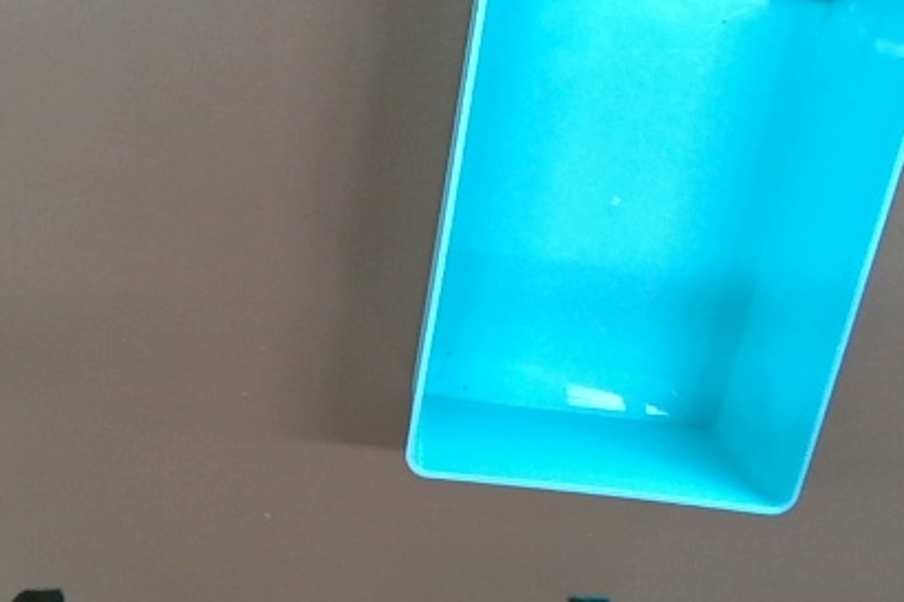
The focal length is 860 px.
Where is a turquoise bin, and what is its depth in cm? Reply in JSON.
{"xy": [691, 102], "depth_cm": 54.3}
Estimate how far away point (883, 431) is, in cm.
61.4
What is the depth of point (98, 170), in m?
0.55
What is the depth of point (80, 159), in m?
0.54
